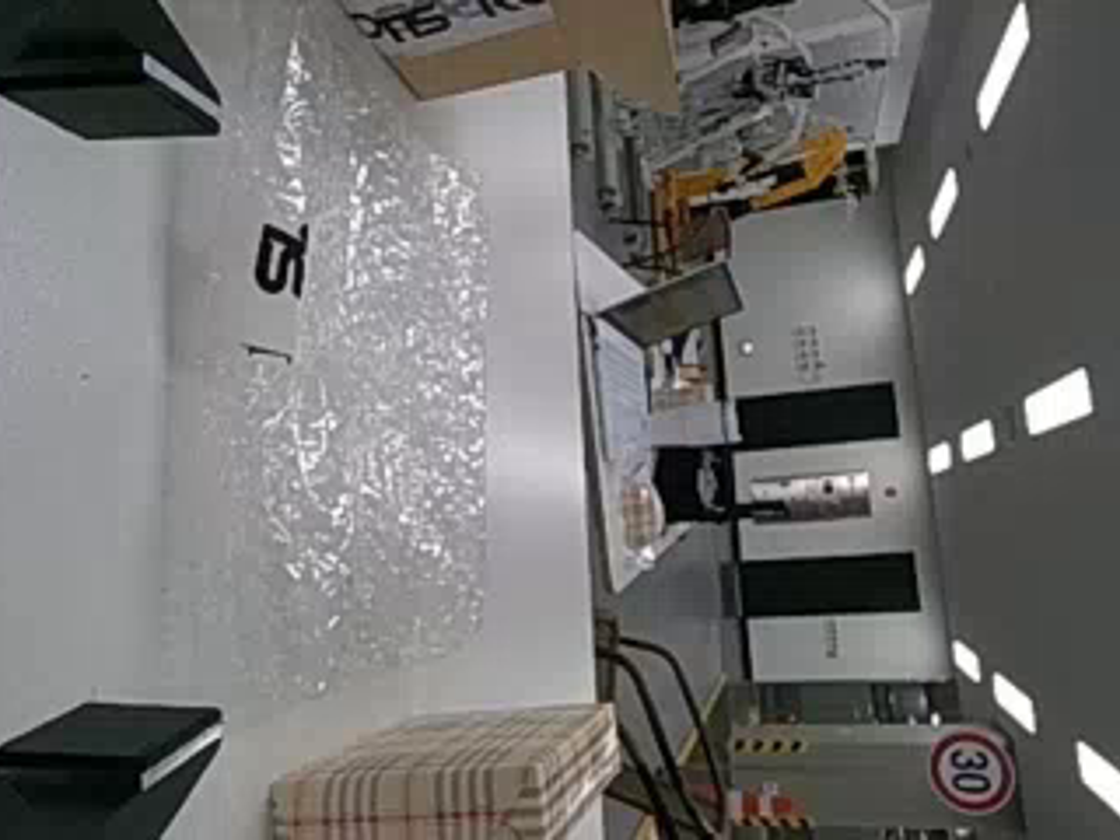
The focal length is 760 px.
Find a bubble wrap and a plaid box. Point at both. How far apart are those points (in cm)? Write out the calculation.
Bubble wrap: at (376, 365), depth: about 36.6 cm
Plaid box: at (491, 775), depth: about 24.9 cm
Offset across the image: about 15.9 cm
Depth offset = 36.6 - 24.9 = 11.7 cm
Distance = sqrt(offset across the image^2 + depth offset^2) = sqrt(15.9^2 + 11.7^2) = 19.7 cm
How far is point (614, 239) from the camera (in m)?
4.837
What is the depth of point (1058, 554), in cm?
524.7
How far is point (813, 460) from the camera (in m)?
10.008
